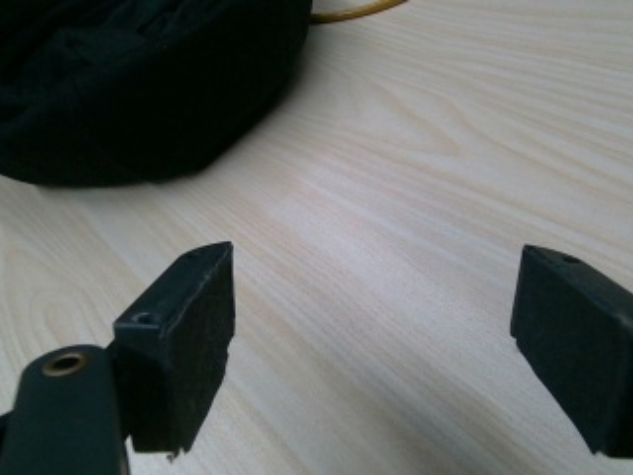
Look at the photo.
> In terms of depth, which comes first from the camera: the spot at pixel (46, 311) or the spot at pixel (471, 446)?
Of the spot at pixel (471, 446) and the spot at pixel (46, 311), the one nearer the lens is the spot at pixel (471, 446).
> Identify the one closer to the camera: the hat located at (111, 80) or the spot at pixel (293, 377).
Checking the hat located at (111, 80) against the spot at pixel (293, 377), the one with less depth is the spot at pixel (293, 377).
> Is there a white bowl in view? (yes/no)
No.
